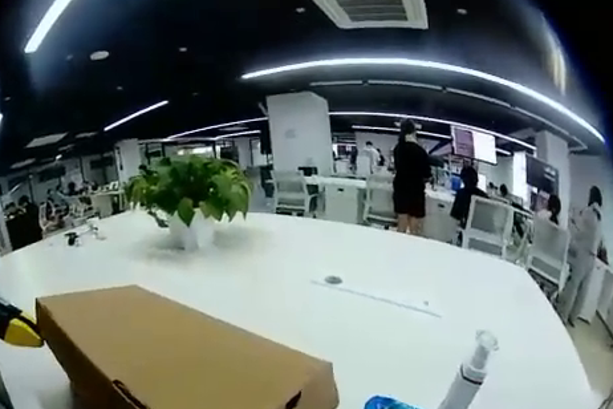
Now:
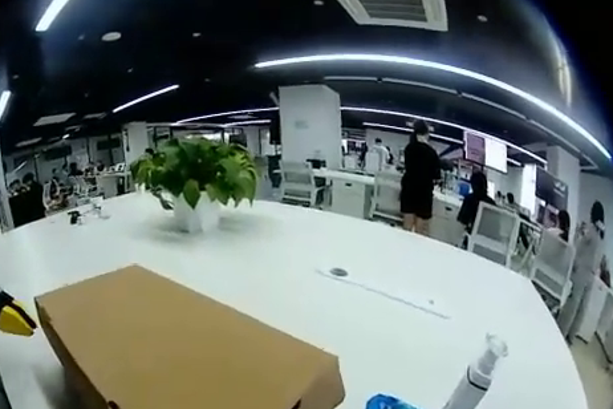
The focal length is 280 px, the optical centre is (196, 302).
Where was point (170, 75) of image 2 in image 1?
[159, 90]
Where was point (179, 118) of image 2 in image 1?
[170, 134]
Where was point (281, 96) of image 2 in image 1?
[269, 105]
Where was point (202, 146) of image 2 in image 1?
[194, 164]
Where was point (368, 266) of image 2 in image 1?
[362, 271]
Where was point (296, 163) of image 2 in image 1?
[288, 172]
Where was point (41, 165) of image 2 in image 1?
[36, 186]
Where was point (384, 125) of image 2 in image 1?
[372, 127]
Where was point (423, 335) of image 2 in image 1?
[419, 335]
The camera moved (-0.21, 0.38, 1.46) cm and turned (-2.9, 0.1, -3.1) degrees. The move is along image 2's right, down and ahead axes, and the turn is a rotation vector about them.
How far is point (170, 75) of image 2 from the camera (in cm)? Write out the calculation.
Match in image 1: (159, 90)
Lens distortion: too large to triangulate
Estimated depth ≈ 393.8 cm
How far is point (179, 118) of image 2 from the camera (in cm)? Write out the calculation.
Match in image 1: (170, 134)
Lens distortion: too large to triangulate
Estimated depth ≈ 564.6 cm
